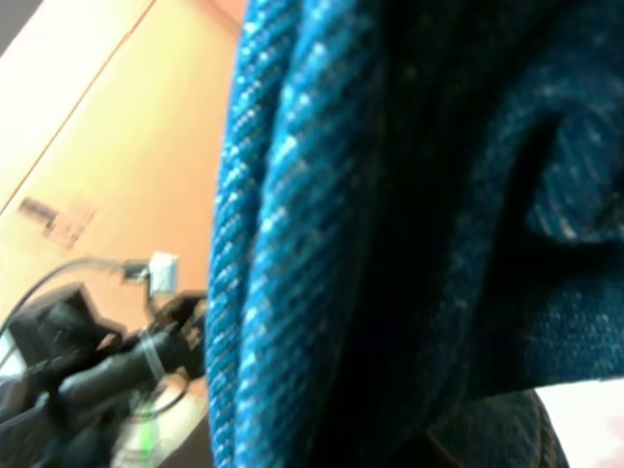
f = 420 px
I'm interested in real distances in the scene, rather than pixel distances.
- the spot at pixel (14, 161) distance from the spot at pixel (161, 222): 0.291 m
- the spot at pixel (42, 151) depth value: 0.811 m
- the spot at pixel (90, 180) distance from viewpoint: 0.837 m
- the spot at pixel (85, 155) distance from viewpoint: 0.831 m
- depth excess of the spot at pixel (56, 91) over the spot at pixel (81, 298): 0.412 m
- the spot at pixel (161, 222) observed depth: 0.898 m
